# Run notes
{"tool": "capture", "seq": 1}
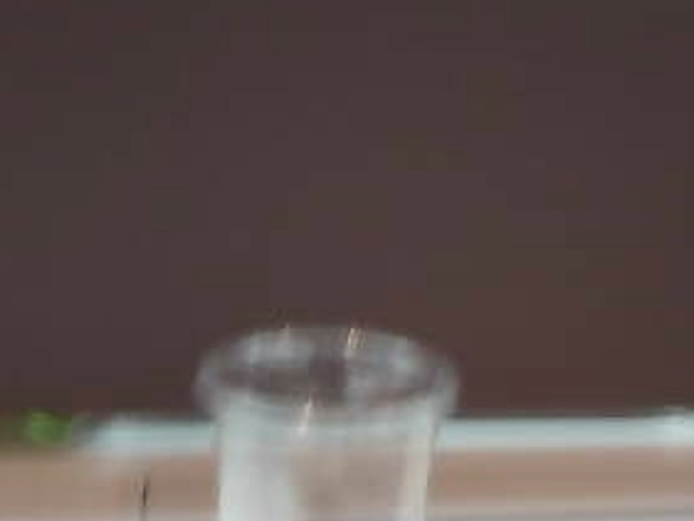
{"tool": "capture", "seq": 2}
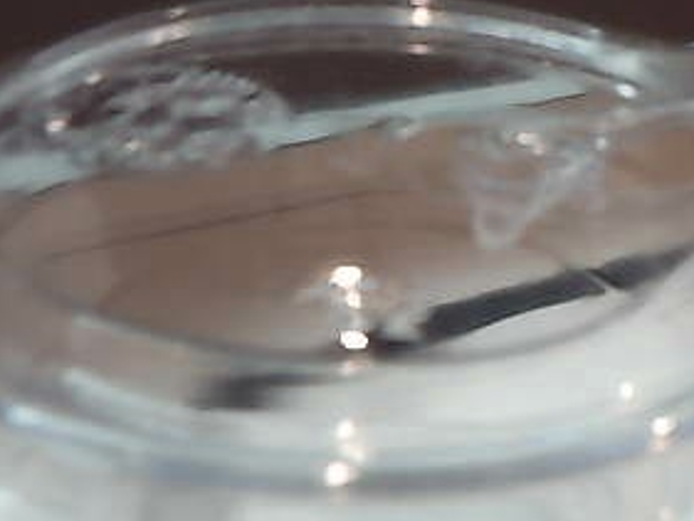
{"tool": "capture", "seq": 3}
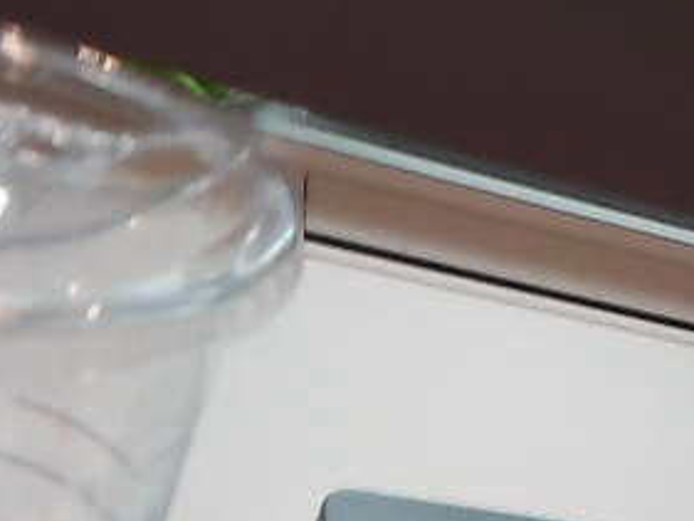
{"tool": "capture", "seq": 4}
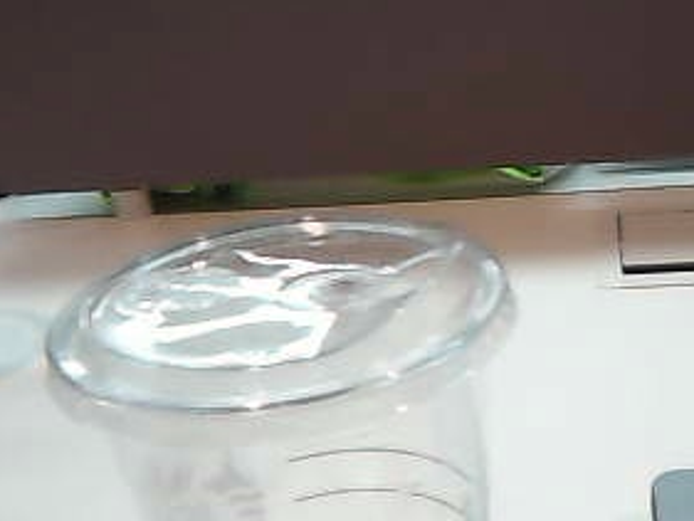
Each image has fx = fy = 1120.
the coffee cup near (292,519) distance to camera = 20 cm
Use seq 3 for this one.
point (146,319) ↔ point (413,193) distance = 24 cm
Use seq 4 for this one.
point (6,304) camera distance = 64 cm
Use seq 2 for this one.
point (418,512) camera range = 28 cm
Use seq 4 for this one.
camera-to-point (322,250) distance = 23 cm
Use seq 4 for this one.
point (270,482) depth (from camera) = 20 cm
